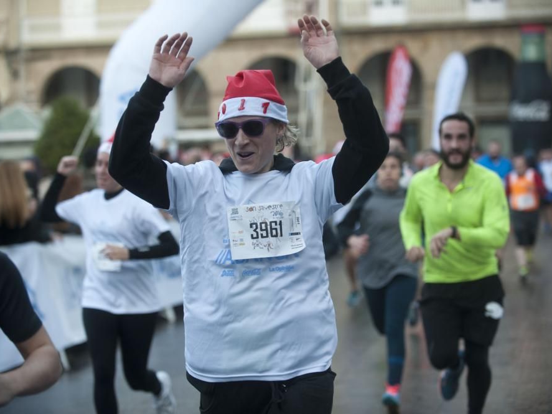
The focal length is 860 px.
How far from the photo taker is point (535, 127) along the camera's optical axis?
26.4 m

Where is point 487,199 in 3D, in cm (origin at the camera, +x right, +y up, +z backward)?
(133, 5, -544)

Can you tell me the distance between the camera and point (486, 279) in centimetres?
551

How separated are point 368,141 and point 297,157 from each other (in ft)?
48.3

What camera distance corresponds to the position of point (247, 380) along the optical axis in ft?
10.6

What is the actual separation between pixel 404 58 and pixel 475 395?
21.1 meters

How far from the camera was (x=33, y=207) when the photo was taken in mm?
8466

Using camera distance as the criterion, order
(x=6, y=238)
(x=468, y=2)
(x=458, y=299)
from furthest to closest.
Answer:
1. (x=468, y=2)
2. (x=6, y=238)
3. (x=458, y=299)

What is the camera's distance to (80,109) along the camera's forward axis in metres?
27.7

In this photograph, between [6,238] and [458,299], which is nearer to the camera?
[458,299]

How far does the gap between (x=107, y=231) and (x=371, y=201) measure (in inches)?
95.8

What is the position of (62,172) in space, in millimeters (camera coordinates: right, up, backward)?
(-1547, 253, -6252)

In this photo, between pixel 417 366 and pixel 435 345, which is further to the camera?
pixel 417 366

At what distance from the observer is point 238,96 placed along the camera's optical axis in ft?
10.9

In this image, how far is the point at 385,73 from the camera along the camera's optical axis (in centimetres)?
3644

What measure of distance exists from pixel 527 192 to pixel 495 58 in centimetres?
2208

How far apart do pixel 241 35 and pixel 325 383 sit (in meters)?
30.9

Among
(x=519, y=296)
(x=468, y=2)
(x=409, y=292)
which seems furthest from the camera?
(x=468, y=2)

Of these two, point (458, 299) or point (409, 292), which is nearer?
point (458, 299)

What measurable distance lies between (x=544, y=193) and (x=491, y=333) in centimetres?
1132

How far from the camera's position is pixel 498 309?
544cm

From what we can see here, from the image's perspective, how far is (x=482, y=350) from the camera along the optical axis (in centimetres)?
547

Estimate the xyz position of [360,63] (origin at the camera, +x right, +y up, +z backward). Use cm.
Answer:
(331, 560, -3375)
